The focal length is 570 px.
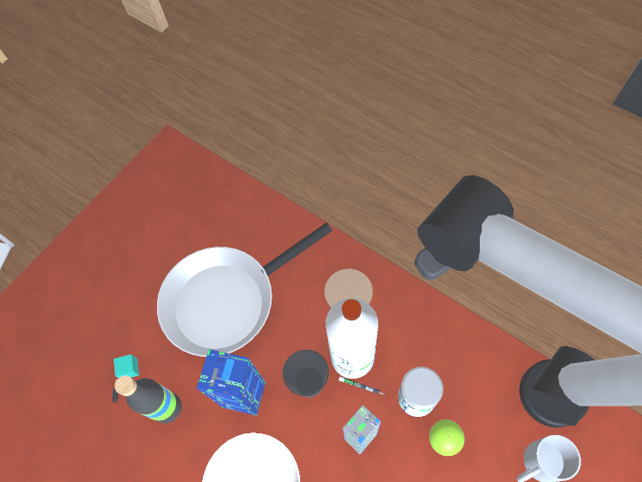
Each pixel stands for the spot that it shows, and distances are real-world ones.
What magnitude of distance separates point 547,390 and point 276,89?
67.94 inches

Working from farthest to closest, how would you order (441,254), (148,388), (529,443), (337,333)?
(529,443), (148,388), (337,333), (441,254)

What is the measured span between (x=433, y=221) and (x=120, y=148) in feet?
5.867

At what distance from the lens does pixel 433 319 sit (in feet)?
3.872

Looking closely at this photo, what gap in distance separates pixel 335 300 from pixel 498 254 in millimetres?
500

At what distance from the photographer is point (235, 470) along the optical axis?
107.1cm

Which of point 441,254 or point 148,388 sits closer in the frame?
point 441,254

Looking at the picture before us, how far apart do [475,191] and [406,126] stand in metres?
1.496

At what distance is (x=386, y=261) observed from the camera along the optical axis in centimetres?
124.1

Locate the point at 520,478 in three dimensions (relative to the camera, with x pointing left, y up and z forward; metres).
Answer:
(-0.349, -0.415, 0.988)

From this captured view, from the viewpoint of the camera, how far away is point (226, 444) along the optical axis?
1.041 meters

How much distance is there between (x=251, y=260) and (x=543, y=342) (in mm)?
1110

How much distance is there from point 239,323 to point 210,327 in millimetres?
61

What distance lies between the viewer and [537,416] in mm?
1058

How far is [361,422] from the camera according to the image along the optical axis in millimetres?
920

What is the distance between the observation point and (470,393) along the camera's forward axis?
1112 mm

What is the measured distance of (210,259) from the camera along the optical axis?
1243 mm

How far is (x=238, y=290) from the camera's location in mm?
1227

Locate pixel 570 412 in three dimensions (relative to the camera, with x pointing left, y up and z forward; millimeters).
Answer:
(-424, -290, 960)

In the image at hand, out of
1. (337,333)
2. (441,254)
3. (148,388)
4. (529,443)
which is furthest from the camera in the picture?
(529,443)

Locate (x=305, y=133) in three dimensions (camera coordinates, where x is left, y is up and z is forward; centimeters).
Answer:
(6.0, 42.5, 224.2)

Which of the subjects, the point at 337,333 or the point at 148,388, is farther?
the point at 148,388
